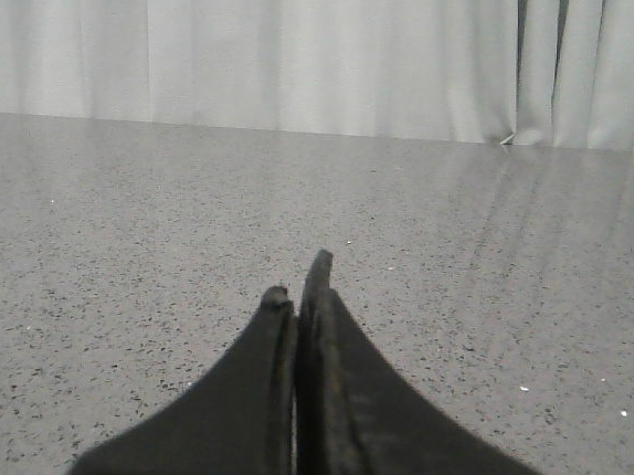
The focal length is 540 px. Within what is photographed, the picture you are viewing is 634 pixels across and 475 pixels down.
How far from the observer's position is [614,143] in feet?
2.613

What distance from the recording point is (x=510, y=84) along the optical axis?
0.748 meters

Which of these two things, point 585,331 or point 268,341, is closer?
point 268,341

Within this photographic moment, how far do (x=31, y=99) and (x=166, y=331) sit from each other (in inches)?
24.43

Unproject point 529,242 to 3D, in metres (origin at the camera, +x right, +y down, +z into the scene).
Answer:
(0.172, 0.004, 0.446)

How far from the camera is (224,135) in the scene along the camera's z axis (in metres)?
0.740

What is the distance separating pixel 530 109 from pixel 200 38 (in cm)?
47.5

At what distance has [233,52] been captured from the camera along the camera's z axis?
0.737m

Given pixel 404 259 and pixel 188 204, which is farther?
pixel 188 204

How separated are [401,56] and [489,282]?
18.18 inches

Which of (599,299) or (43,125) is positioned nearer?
(599,299)

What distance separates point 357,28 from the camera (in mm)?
726

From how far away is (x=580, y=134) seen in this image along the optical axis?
0.791m

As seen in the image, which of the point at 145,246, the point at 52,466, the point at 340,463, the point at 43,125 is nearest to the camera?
the point at 340,463

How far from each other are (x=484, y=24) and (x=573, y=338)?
0.536 metres

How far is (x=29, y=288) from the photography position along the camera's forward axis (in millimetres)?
328

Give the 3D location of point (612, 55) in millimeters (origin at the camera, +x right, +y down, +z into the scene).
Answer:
(408, -251, 747)

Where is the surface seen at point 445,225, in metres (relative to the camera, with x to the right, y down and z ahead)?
(0.110, -0.010, 0.468)

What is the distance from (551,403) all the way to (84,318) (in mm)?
243

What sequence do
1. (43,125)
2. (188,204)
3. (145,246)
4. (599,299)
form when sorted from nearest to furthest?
1. (599,299)
2. (145,246)
3. (188,204)
4. (43,125)

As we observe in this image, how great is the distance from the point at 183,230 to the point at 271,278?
105 mm

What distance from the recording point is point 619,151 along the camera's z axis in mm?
793

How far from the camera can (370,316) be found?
322mm
